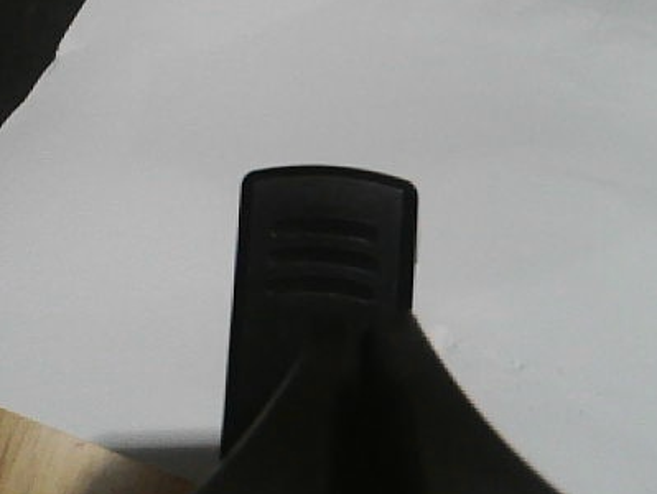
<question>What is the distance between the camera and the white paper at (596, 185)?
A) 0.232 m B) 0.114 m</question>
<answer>A</answer>
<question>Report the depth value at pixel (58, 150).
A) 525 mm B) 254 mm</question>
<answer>B</answer>
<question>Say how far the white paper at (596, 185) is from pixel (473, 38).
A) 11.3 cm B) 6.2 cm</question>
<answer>B</answer>
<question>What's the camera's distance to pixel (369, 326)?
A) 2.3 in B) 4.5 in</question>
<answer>B</answer>
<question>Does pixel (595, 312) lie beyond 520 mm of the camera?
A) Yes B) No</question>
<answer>B</answer>
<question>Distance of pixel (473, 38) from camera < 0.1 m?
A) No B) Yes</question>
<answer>A</answer>
